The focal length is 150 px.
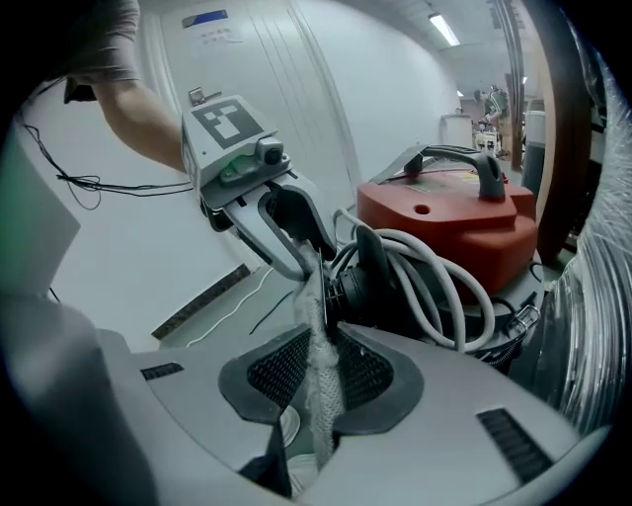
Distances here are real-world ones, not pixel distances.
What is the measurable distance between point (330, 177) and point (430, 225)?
1064 mm

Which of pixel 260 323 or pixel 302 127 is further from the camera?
pixel 302 127

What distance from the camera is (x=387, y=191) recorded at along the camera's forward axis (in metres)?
0.148

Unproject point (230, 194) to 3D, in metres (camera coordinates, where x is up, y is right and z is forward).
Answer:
(0.053, -0.084, 0.122)

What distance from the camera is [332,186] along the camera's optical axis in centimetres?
106.0

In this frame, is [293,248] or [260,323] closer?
[293,248]

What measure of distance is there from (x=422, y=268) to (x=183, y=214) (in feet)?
3.194

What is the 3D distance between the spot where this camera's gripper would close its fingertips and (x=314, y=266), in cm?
5.0

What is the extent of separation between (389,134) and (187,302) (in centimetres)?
214.3

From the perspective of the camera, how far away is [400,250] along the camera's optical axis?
112mm

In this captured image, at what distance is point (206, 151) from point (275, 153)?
0.064 meters

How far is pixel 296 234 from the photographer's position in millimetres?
183

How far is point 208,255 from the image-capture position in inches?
29.60

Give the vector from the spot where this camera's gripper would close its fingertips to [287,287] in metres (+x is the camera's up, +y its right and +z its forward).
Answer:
(-0.125, -0.155, 0.605)

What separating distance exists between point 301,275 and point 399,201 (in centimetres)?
11.2

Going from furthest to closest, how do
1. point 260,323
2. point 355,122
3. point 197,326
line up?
1. point 355,122
2. point 197,326
3. point 260,323

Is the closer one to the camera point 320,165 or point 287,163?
point 287,163

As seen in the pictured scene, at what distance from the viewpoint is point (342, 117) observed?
852 millimetres

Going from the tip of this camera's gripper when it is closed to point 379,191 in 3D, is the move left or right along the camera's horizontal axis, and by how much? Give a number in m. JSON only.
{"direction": "right", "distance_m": 0.072}

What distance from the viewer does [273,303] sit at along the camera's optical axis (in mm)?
650

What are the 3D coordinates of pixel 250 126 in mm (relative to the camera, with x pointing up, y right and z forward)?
(125, -71, 115)

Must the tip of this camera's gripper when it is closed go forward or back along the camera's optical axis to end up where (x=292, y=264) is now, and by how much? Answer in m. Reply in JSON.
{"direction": "forward", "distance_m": 0.025}

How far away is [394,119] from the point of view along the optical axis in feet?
3.632

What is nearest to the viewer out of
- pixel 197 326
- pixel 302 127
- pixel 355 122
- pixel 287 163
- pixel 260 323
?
pixel 287 163

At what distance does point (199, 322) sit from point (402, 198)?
3.476ft

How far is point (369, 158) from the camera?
1130 mm

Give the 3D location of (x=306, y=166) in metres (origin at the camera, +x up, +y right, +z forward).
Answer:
(0.555, -0.094, 0.904)
